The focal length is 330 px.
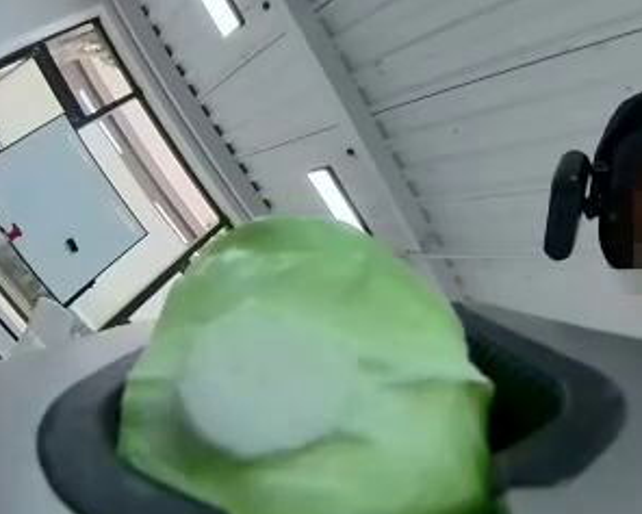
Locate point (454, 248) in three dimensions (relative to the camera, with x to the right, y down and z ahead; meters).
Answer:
(0.974, -0.033, 2.344)

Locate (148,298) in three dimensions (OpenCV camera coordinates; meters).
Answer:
(-1.696, 0.474, 3.166)

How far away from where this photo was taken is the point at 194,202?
3.386 meters

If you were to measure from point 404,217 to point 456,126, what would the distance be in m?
0.700

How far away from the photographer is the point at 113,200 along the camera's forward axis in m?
2.304

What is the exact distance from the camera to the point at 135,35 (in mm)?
2350

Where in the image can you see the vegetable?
(311, 432)

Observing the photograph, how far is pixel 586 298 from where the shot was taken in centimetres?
200.3

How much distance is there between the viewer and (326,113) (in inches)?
80.42

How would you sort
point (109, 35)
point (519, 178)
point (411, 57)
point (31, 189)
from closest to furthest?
point (411, 57) < point (519, 178) < point (31, 189) < point (109, 35)

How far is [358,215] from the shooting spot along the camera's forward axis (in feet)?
6.965

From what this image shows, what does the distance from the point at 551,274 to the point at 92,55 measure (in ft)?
14.461

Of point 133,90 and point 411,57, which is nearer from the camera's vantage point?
point 411,57

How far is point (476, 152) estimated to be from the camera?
5.447 feet

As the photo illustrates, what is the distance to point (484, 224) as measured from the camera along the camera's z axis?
202.2cm

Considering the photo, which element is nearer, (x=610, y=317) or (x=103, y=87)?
(x=610, y=317)

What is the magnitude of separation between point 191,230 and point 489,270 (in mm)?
2838

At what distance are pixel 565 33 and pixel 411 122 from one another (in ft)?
3.108
